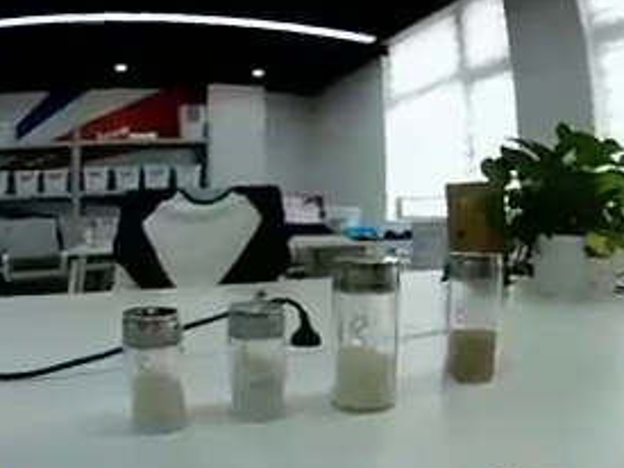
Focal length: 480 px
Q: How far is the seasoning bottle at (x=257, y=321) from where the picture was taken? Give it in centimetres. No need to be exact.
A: The seasoning bottle at (x=257, y=321) sits about 35 centimetres away.
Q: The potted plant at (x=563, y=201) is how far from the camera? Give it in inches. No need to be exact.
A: Approximately 33 inches.
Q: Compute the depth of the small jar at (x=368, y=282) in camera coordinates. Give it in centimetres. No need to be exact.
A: The camera is 36 centimetres from the small jar at (x=368, y=282).
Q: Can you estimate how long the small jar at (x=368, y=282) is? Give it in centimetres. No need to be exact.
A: My estimate is 12 centimetres.
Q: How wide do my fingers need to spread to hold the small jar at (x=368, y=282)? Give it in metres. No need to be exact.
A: Just about 0.05 metres.
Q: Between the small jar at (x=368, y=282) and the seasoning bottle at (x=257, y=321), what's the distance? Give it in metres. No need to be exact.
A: They're about 0.09 metres apart.
